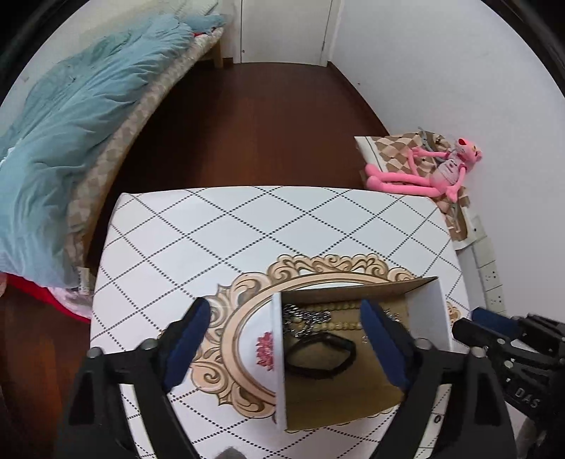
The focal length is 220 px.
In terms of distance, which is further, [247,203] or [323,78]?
[323,78]

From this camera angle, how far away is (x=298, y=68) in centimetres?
160.7

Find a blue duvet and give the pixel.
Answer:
(71, 123)

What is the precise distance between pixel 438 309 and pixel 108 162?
2.131 feet

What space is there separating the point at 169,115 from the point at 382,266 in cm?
148.0

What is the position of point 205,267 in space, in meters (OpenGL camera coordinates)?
(-0.095, -0.034, -0.249)

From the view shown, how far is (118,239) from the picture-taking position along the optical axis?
251 millimetres

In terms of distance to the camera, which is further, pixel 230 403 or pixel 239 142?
pixel 239 142

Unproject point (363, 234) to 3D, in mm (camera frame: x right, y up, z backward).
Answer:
(111, 7, -290)

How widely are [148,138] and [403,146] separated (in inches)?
51.71

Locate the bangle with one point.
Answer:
(317,353)

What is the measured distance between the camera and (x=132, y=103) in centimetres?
39.6

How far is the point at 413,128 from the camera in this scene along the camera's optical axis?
83.1 centimetres

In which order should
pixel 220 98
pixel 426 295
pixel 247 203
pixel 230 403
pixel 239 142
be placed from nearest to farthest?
1. pixel 230 403
2. pixel 426 295
3. pixel 247 203
4. pixel 239 142
5. pixel 220 98

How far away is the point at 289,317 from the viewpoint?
0.224m

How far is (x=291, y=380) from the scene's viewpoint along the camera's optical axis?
0.651 feet

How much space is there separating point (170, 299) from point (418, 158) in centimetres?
90.7

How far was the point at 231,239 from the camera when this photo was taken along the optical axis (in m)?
0.269

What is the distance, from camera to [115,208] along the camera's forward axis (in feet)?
0.902
